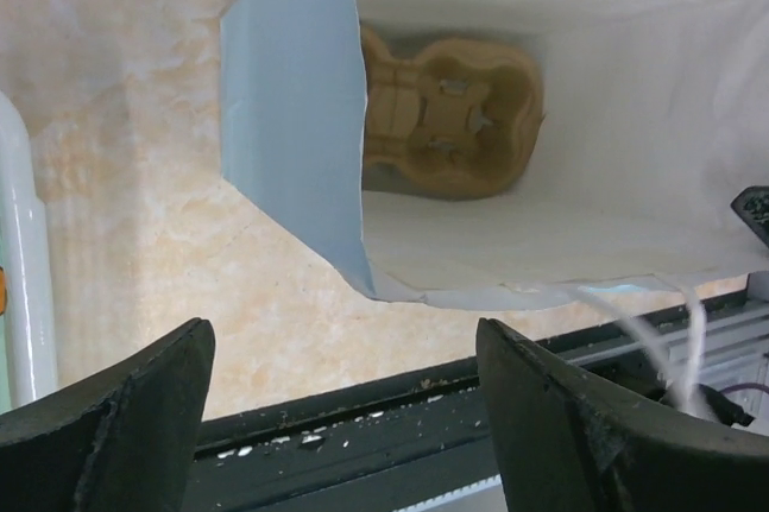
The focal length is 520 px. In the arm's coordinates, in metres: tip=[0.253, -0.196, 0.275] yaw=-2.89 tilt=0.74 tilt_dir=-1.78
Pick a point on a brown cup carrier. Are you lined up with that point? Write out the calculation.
Brown cup carrier: pixel (449, 109)
Where the gripper would land, going straight down: (210, 219)
Offset right in the picture: about 0.176 m
Offset up in the picture: about 0.082 m
Picture right, in the arm's axes = (cos(yaw), sin(yaw)) = (cos(-2.89), sin(-2.89)) = (-0.969, -0.249)
Picture up, in the arm's axes = (-sin(yaw), cos(yaw)) = (0.249, -0.969)
Move = offset right * picture right + offset up * picture up = 0.176 * (-0.969, -0.249) + 0.082 * (0.249, -0.969) = (-0.150, -0.123) m
Target = tip + move = (0.253, -0.196) + (-0.150, -0.123) = (0.103, -0.319) m
Distance to move = sqrt((-0.150)^2 + (-0.123)^2) = 0.194 m
Lined up (within 0.02 m)? 0.194 >= 0.02, so no
